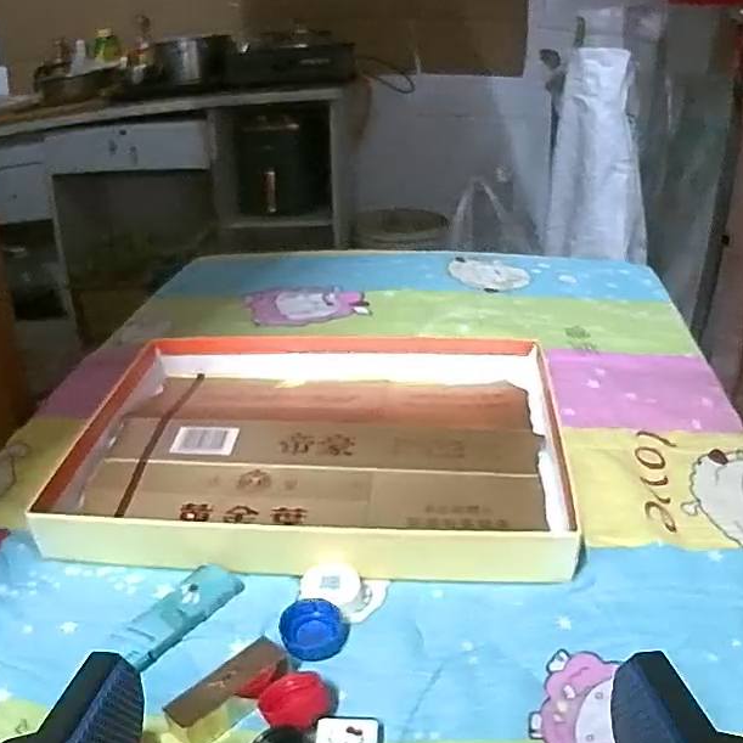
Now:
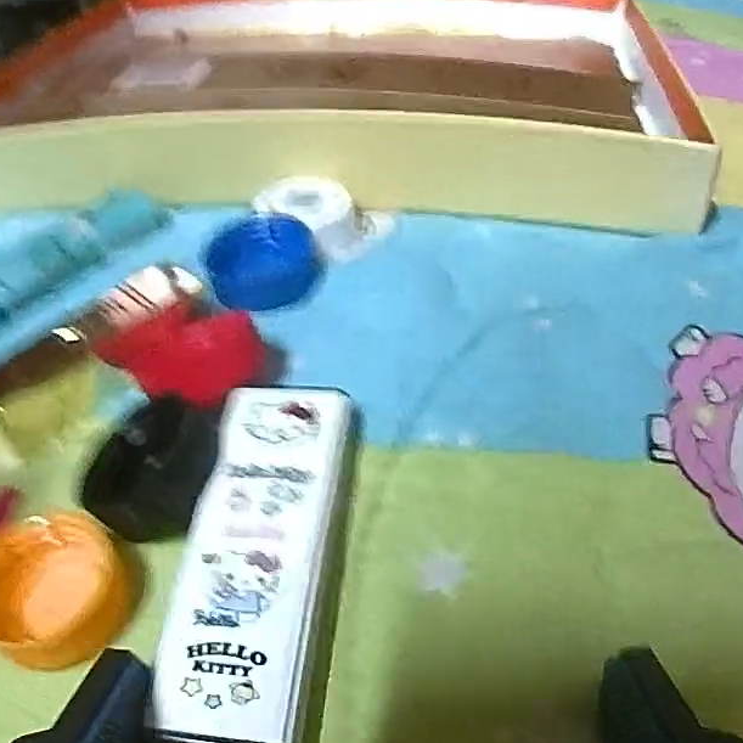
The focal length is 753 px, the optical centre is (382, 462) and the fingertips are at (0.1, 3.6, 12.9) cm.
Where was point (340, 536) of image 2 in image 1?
out of view
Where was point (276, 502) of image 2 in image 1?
out of view
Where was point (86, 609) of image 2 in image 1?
out of view
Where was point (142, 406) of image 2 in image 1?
[267, 728]
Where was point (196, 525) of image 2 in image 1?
out of view
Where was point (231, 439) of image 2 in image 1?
out of view
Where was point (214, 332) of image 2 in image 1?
[299, 685]
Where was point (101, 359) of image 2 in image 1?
[234, 696]
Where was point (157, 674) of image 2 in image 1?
out of view
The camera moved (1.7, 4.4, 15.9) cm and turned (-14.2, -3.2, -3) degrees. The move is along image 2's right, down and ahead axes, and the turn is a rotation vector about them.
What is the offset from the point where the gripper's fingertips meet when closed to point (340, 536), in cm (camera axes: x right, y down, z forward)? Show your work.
Same point in image 1: out of view, so can't triangulate
Depth by eye ≈ 14.4 cm
Right of the camera = (x - centre x) × depth / focal length = (340 - 382) × 14.4 / 753 = -0.8 cm
Down from the camera = (y - centre y) × depth / focal length = (536 - 462) × 14.4 / 753 = 1.4 cm
From the fingertips = (right, down, depth) - fingertips = (-0.8, 1.4, 14.4) - (0.1, 3.6, 12.9) = (-0.9, -2.2, 1.5) cm
Between the fingers? no
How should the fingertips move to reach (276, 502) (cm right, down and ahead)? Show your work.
Same point in image 1: out of view, so can't triangulate
Depth by eye ≈ 13.5 cm
Right of the camera = (x - centre x) × depth / focal length = (276 - 382) × 13.5 / 753 = -1.9 cm
Down from the camera = (y - centre y) × depth / focal length = (502 - 462) × 13.5 / 753 = 0.7 cm
From the fingertips = (right, down, depth) - fingertips = (-1.9, 0.7, 13.5) - (0.1, 3.6, 12.9) = (-2.0, -2.9, 0.6) cm
Between the fingers? no
